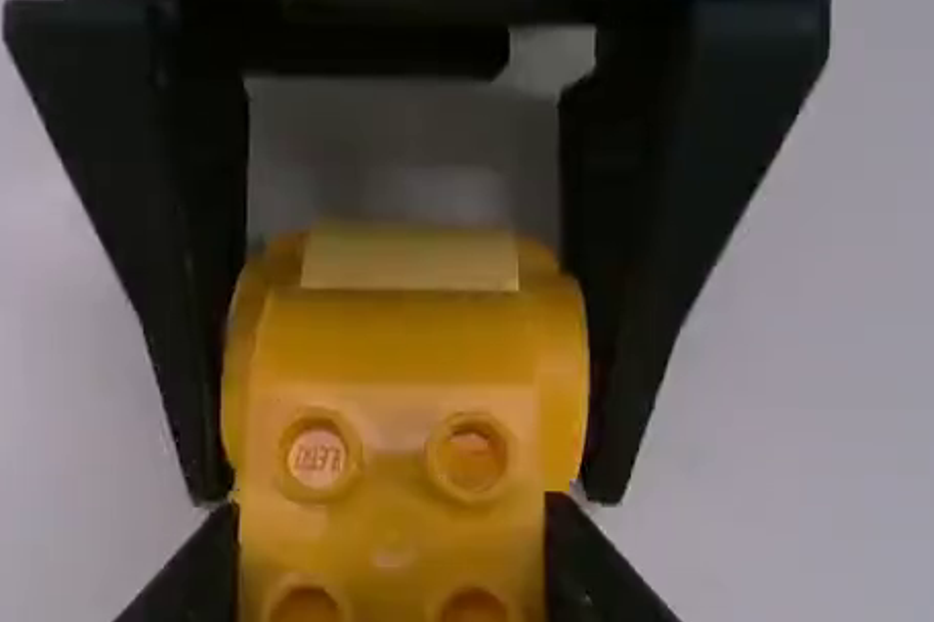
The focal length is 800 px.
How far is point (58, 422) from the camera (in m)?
0.146
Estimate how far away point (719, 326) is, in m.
0.152
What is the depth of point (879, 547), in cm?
13.8
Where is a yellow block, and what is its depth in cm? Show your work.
Position in the image: (406, 373)
Endpoints: (236, 480), (572, 480)
Size in the image = 572 - 236 = 336 px
Real size: about 3.9 cm
Distance = focal length * real size / size in the image = 800 * 3.9 / 336 = 9.3 cm
